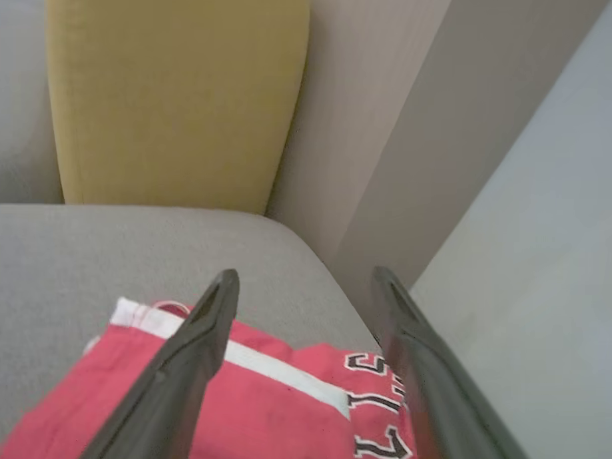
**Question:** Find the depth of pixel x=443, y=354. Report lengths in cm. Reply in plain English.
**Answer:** Pixel x=443, y=354 sits about 7.2 cm away.

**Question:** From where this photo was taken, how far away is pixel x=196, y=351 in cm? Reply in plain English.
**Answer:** That's 7.5 cm.

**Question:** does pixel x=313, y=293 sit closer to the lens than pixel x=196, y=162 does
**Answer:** Yes.

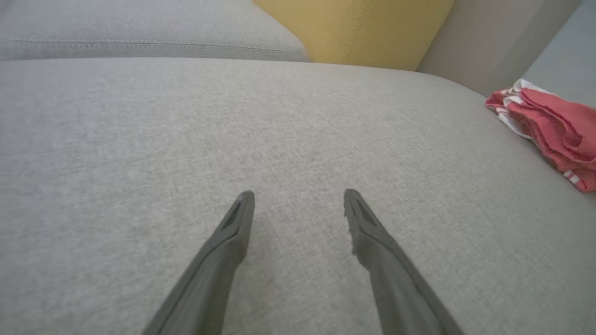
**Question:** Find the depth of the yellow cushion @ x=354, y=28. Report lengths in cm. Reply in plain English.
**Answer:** The yellow cushion @ x=354, y=28 sits about 48.4 cm away.

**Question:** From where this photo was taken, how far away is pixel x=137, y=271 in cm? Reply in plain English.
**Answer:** That's 8.3 cm.

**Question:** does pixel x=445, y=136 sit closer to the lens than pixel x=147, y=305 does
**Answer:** No.

